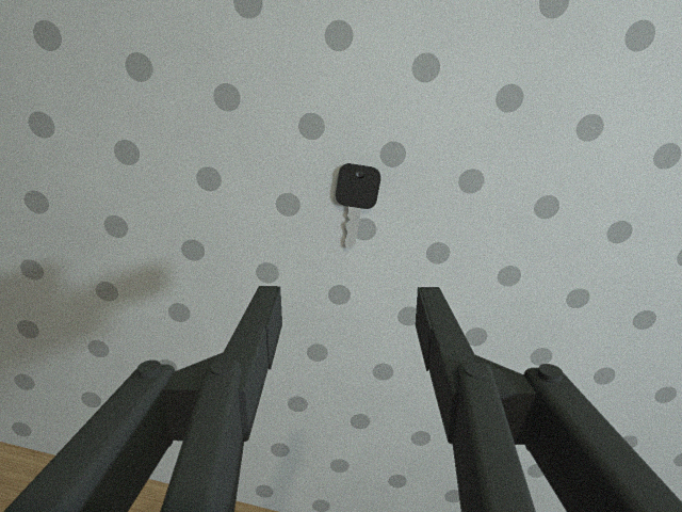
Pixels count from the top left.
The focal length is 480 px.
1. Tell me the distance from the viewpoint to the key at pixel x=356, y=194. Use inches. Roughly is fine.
It's roughly 10 inches from the lens.
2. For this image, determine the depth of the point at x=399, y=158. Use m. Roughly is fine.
Its depth is about 0.25 metres.
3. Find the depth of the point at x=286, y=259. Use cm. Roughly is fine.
I'd say 28 centimetres.
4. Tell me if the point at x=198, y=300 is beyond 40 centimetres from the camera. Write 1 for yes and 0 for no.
0
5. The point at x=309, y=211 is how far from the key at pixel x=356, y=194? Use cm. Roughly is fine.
They're about 3 centimetres apart.
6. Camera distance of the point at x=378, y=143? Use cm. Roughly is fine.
Close to 25 centimetres.
